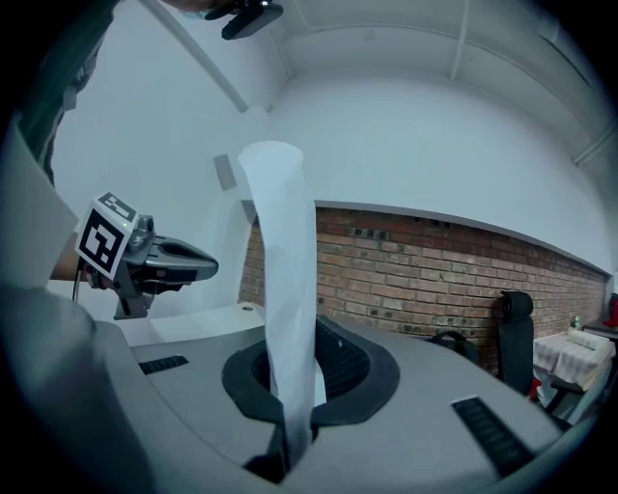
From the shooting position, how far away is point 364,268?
73.9 centimetres

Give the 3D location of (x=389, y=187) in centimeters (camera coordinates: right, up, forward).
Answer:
(35.9, 27.8, 62.9)

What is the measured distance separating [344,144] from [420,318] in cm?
104.4

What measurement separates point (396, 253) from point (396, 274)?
11.1 cm

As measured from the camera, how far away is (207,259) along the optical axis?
0.19m

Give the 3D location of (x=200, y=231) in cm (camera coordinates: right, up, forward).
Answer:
(-65.0, 8.2, 70.2)

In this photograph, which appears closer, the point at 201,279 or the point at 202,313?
the point at 201,279

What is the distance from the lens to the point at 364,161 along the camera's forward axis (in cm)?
68.7

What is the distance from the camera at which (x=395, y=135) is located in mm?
661

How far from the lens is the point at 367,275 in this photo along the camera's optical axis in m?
0.73

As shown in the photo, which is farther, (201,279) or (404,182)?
(404,182)

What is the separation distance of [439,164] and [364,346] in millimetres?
943

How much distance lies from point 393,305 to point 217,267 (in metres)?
0.77

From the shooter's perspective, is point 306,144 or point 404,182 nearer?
point 404,182

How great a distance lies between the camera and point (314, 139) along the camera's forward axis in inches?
31.58

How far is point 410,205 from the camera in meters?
0.59

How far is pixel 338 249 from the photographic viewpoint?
2.613 ft
